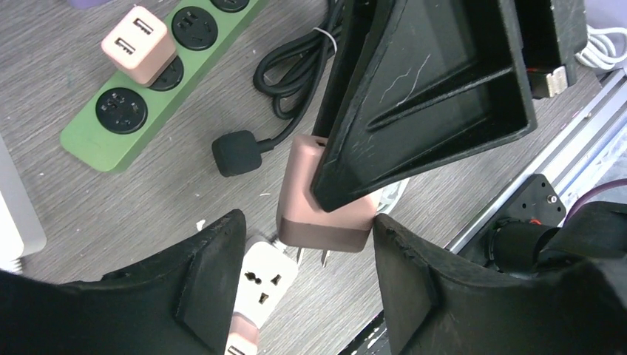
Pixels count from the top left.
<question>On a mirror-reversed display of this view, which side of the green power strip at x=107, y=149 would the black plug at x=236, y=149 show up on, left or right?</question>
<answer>left</answer>
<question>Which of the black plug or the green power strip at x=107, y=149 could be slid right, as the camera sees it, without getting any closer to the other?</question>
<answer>the black plug</answer>
